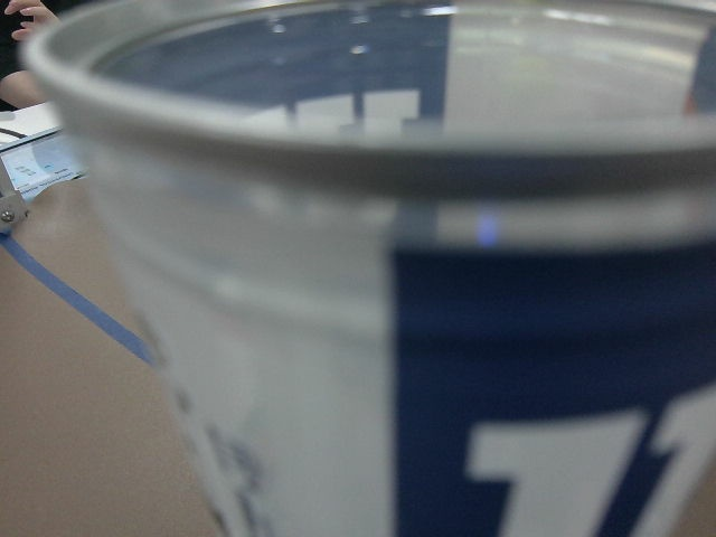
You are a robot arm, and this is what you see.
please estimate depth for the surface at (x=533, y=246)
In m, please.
0.136 metres
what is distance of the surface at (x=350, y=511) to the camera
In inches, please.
5.2 inches
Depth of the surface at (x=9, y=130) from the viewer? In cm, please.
87.9 centimetres
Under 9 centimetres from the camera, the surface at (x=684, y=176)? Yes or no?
no
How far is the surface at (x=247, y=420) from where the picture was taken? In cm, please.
14.2 centimetres
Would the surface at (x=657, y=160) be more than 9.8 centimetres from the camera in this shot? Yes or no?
yes
